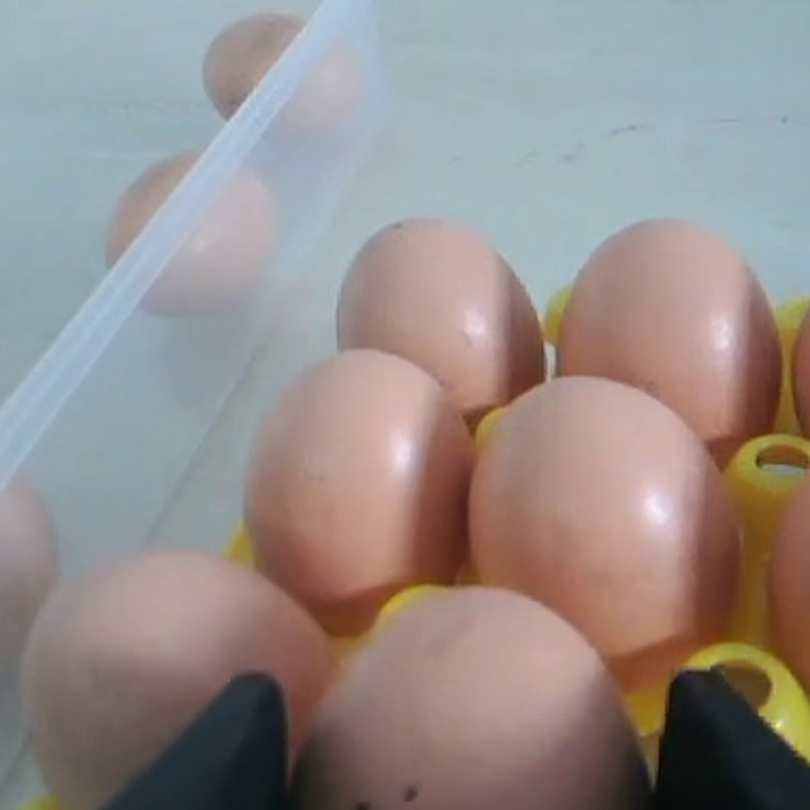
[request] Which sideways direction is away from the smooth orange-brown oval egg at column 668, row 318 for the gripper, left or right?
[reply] left
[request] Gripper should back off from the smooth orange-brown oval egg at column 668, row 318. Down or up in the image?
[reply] down
